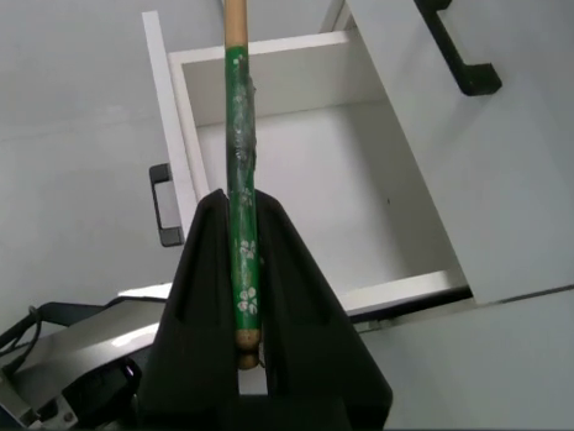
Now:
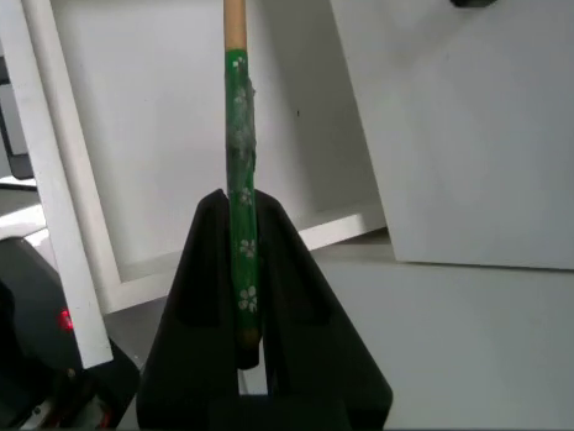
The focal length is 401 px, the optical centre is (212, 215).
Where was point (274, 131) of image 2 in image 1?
[366, 215]
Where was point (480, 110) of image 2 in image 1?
[509, 166]
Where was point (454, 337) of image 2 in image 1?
[544, 374]
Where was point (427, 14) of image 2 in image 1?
[458, 106]
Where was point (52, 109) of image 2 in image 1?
[197, 187]
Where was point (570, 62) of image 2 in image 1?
[555, 121]
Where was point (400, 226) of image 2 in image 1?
[475, 274]
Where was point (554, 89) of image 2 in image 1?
[552, 141]
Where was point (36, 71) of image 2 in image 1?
[190, 164]
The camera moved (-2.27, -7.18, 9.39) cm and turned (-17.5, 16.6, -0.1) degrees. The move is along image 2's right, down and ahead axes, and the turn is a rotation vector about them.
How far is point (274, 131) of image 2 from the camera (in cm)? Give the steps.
In image 1: (366, 215)
Lens distortion: small
Without the rotation = (366, 215) rotated by (17.5, -16.6, 0.1) degrees = (246, 92)
Disparity in y = 92 − 131 = -39 px
Pixels from centre = 92 − 215 = -123 px
Depth = (focal length × move down − pixels from centre × move ahead) ÷ disparity = (401 × (-7.18) − (-123) × 9.39) ÷ (-39) = (-2879.18 − (-1154.97)) ÷ (-39) = -1724.21 ÷ (-39) = 44.2 cm
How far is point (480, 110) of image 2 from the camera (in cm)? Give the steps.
In image 1: (509, 166)
Lens distortion: small
Without the rotation = (509, 166) rotated by (17.5, -16.6, 0.1) degrees = (373, 51)
Disparity in x = 373 − 480 = -107 px
Pixels from centre = 373 − 212 = 161 px
Depth = (focal length × move right − pixels from centre × move ahead) ÷ disparity = (401 × (-2.27) − 161 × 9.39) ÷ (-107) = (-910.27 − 1511.79) ÷ (-107) = -2422.06 ÷ (-107) = 22.6 cm
